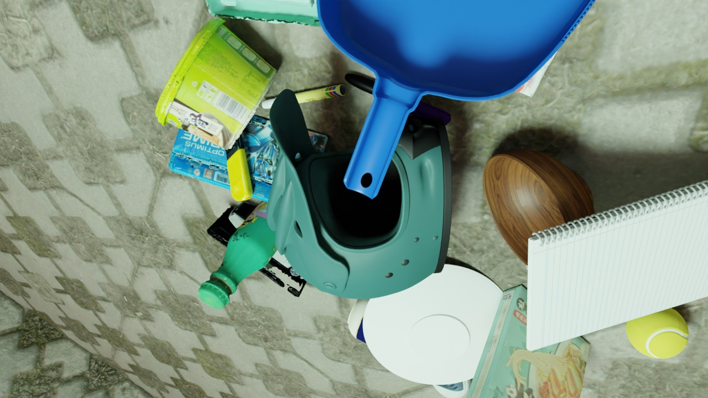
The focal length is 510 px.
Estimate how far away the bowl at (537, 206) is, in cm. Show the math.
Endpoints: (500, 153), (555, 226)
Physical size: about 9.8 cm
Size in pixels = sqrt((555 - 500)^2 + (226 - 153)^2) = 91 px
Distance = focal length * physical size / size in pixels = 510 * 9.8 / 91 = 54.9 cm
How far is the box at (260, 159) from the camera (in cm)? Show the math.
Endpoints: (169, 167), (327, 137)
Physical size: about 23.9 cm
Size in pixels = sqrt((327 - 169)^2 + (167 - 137)^2) = 161 px
Distance = focal length * physical size / size in pixels = 510 * 23.9 / 161 = 75.7 cm
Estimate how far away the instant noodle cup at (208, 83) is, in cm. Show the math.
Endpoints: (223, 20), (162, 124)
Physical size: about 14.9 cm
Size in pixels = sqrt((223 - 162)^2 + (124 - 20)^2) = 121 px
Distance = focal length * physical size / size in pixels = 510 * 14.9 / 121 = 62.8 cm
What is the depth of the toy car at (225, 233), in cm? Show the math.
Endpoints: (219, 217), (306, 284)
Physical size: about 18.8 cm
Size in pixels = sqrt((306 - 219)^2 + (284 - 217)^2) = 110 px
Distance = focal length * physical size / size in pixels = 510 * 18.8 / 110 = 87.2 cm
